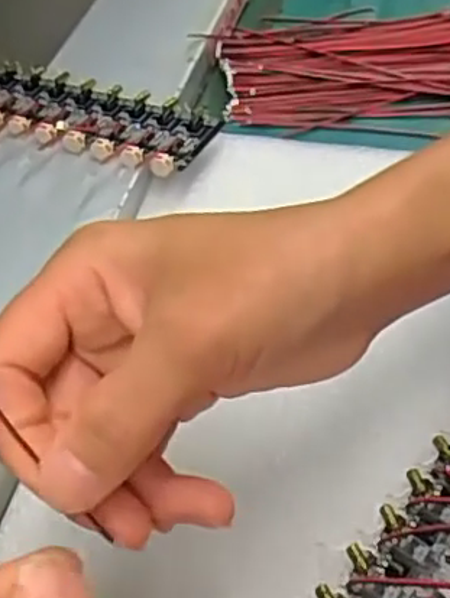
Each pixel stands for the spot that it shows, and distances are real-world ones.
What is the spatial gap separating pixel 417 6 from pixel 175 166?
228 mm

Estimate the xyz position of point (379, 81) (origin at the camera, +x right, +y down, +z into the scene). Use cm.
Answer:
(8.1, -11.4, 42.4)

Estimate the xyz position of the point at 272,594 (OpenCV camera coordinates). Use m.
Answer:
(0.014, 0.086, 0.247)

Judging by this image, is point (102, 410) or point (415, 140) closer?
point (102, 410)

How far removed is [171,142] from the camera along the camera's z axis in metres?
0.369

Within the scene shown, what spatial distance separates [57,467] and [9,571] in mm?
26

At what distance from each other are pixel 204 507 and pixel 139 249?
64mm

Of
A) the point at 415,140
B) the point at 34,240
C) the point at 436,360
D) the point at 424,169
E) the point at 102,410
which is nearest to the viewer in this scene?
the point at 102,410

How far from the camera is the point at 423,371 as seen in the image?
0.297 m

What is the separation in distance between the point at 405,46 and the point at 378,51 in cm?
1.6

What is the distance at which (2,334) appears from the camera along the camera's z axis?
0.195 meters

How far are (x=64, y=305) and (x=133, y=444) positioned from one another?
0.038 m

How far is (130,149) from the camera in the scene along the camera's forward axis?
1.196ft

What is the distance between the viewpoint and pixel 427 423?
29.1 cm

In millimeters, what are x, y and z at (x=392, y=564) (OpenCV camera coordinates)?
(49, 77, 246)

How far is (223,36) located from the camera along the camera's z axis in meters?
0.441

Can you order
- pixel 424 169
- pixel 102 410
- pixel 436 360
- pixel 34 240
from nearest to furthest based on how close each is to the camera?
pixel 102 410 < pixel 424 169 < pixel 436 360 < pixel 34 240

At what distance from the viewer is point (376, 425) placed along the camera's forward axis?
0.289 m

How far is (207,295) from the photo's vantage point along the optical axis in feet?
0.604

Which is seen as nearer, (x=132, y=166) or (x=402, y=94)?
(x=132, y=166)

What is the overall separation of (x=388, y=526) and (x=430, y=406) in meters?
0.055

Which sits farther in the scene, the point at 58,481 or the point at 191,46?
the point at 191,46

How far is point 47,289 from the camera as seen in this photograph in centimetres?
19.6
